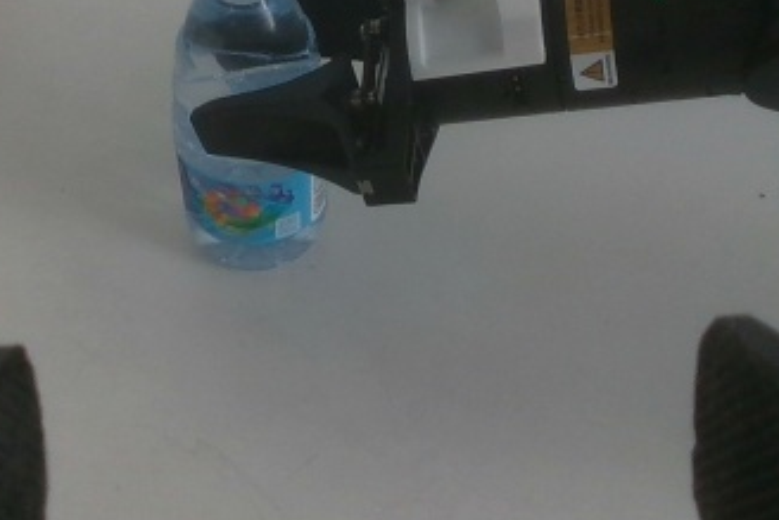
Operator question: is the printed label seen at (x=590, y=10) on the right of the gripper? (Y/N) Y
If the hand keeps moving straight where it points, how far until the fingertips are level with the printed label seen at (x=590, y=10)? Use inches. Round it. Something like 9in.
